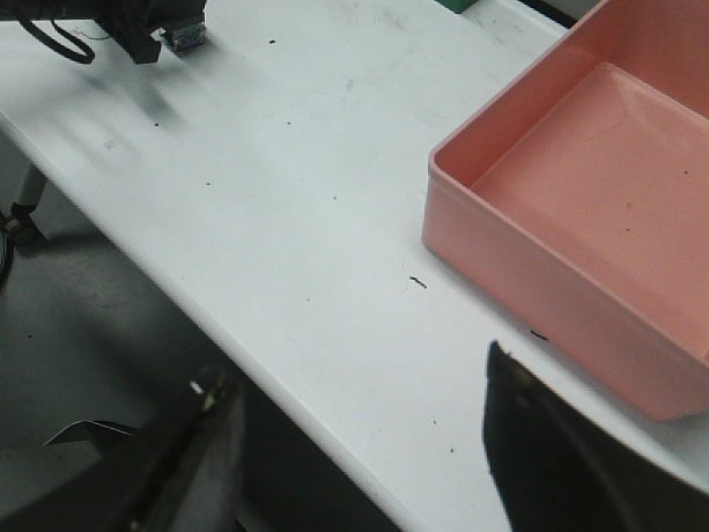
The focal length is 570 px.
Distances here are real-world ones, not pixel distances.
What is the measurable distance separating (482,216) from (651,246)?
18.9 cm

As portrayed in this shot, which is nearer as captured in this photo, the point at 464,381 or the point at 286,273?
the point at 464,381

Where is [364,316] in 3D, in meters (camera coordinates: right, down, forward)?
(0.008, 0.038, 0.429)

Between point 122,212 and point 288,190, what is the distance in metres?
0.13

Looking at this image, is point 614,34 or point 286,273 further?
point 614,34

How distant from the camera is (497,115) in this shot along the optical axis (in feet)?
1.40

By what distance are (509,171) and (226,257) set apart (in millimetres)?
253

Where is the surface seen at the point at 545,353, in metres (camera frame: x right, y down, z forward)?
(0.140, 0.064, 0.424)

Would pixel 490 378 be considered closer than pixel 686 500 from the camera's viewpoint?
No

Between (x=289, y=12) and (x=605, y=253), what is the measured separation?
0.39 metres

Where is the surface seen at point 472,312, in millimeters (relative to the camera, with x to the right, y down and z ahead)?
(90, 36, 436)

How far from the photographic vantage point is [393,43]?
1.872 feet

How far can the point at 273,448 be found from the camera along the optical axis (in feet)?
3.68

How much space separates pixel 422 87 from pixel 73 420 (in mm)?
960

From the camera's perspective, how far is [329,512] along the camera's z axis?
107.4cm

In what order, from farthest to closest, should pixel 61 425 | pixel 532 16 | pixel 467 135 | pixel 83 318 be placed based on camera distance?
pixel 83 318 → pixel 61 425 → pixel 532 16 → pixel 467 135

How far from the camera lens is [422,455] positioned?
1.262ft

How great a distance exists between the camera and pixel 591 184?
49.5cm

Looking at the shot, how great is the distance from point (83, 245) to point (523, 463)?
1.37 metres

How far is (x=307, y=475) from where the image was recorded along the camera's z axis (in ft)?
3.62

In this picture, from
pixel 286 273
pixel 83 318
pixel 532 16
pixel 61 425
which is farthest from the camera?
pixel 83 318

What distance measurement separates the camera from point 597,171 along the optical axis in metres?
0.50

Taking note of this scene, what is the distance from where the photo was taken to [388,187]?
0.49 m
